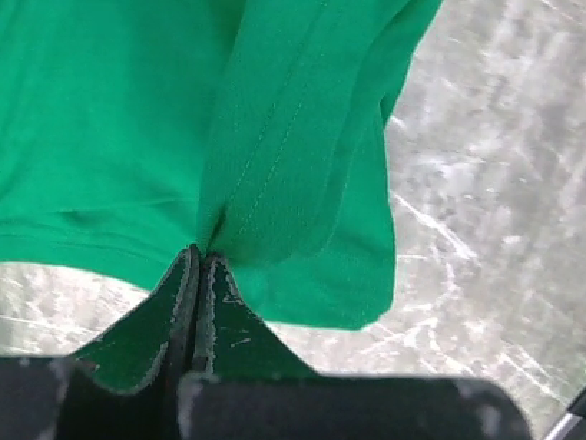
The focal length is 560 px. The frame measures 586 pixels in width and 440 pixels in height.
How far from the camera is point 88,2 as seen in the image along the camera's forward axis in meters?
0.220

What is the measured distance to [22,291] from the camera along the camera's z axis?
293 mm

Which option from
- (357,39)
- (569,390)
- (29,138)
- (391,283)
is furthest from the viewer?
(569,390)

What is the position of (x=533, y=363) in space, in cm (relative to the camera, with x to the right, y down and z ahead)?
(14.4, 8.6, 36.0)

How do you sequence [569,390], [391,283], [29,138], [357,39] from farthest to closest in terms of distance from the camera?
[569,390], [391,283], [29,138], [357,39]

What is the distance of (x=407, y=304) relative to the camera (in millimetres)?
325

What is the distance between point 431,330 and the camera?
0.337m

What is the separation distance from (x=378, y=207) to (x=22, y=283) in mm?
191

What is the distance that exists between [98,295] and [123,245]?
0.127ft

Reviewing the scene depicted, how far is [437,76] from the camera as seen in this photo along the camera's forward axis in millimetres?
260

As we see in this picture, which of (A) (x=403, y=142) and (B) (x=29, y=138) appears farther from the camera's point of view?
(A) (x=403, y=142)

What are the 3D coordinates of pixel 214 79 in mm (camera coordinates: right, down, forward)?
(-35, -62, 242)

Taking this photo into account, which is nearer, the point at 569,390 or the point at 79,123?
the point at 79,123

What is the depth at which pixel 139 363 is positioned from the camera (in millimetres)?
76

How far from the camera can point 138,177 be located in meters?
0.261

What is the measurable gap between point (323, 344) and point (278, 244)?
176 mm

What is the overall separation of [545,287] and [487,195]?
7.3 cm

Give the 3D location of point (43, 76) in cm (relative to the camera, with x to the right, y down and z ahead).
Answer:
(-10.9, -6.3, 23.2)

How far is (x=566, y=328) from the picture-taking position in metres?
0.348

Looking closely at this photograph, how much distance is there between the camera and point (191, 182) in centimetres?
26.5

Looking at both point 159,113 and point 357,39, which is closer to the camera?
point 357,39

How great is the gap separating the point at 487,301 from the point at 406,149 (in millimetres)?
111

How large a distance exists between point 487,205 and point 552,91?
63 mm
